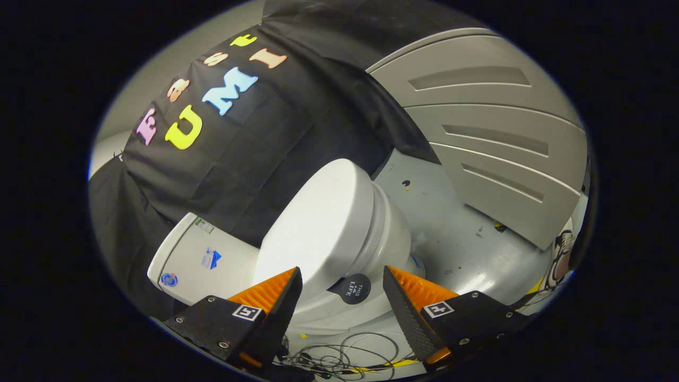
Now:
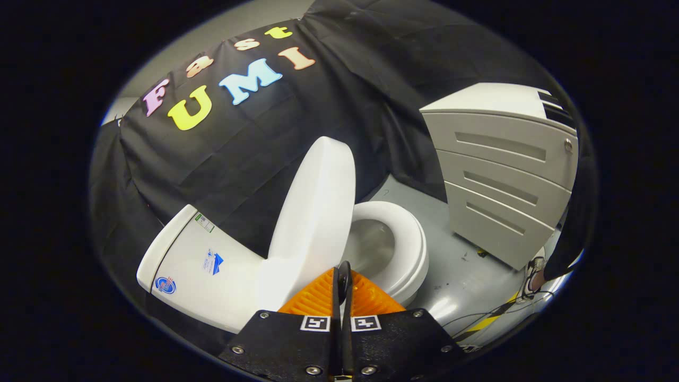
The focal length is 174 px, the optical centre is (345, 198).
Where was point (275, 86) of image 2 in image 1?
[253, 88]
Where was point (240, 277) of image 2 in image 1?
[236, 269]
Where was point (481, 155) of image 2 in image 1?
[450, 99]
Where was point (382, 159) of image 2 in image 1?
[382, 134]
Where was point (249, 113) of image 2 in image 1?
[237, 119]
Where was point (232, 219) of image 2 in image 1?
[247, 219]
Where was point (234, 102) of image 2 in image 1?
[221, 112]
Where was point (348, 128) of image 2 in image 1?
[339, 110]
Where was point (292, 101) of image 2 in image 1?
[273, 98]
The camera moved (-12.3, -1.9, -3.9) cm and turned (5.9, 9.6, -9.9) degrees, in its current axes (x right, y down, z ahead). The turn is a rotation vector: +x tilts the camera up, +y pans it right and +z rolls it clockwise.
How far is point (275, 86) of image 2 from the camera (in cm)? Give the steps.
Same point in image 1: (253, 88)
Lens distortion: too large to triangulate
Depth ≈ 77.3 cm
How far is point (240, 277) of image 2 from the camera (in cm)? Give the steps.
Same point in image 1: (236, 269)
Lens distortion: too large to triangulate
Depth ≈ 30.4 cm
